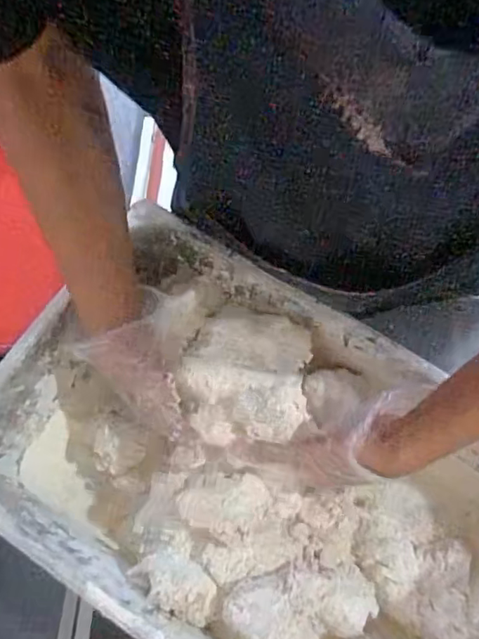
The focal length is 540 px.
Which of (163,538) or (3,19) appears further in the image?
(163,538)

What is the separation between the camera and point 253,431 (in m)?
0.47

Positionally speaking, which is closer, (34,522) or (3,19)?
(3,19)

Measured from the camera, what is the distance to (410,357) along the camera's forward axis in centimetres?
48.9

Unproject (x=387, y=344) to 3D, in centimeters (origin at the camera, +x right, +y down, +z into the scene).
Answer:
(13.6, 2.6, 49.2)

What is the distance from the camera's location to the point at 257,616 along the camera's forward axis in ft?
1.37

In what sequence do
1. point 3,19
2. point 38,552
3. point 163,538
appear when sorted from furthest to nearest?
point 163,538, point 38,552, point 3,19

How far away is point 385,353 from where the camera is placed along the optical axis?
0.49 m

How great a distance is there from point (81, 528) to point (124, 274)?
281 millimetres

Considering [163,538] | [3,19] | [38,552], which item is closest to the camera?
[3,19]

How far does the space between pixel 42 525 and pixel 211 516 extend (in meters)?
0.15

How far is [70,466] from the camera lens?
59.6cm

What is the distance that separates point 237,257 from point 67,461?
0.974 feet

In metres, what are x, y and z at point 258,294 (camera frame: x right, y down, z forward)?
(0.020, -0.021, 0.553)

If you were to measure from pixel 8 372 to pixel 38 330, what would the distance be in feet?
0.15

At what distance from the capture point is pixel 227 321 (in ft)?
1.81

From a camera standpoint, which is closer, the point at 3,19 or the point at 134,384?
the point at 3,19

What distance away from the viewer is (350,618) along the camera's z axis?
463 mm

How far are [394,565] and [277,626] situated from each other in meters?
0.15

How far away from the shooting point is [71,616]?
0.54 meters

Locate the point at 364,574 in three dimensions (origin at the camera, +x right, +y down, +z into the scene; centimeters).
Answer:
(12.5, 25.6, 50.4)

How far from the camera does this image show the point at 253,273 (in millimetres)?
529

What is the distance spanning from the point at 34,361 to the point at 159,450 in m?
0.15
